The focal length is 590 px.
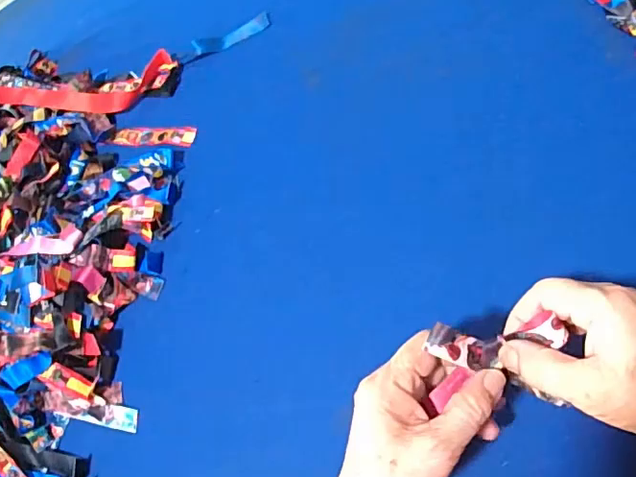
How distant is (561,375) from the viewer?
0.299 metres

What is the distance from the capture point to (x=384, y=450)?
12.39 inches

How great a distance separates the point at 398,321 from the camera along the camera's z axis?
0.452m

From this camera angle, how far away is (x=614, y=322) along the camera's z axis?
0.286 m

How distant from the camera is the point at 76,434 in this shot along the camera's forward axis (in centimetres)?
49.8

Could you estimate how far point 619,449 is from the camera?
34.7cm

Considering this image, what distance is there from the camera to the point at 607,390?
0.910 feet

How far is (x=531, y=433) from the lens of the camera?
0.371m

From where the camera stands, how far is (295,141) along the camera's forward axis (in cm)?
54.6
